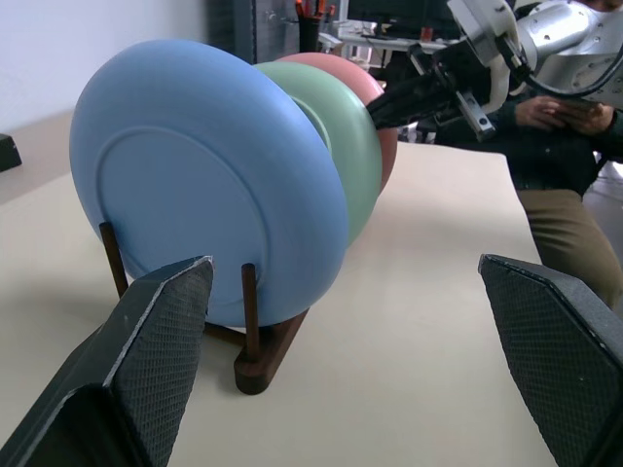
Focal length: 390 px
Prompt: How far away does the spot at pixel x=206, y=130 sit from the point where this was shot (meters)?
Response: 0.187 meters.

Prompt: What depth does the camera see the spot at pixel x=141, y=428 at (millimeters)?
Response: 62 millimeters.

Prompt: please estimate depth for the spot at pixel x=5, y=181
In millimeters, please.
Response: 485 millimeters.

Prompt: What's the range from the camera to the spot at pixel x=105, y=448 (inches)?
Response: 2.3 inches.

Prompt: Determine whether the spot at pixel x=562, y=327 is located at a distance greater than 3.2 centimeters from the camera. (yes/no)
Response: Yes.

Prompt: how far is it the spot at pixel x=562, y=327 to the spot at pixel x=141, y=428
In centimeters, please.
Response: 7.5 centimeters.

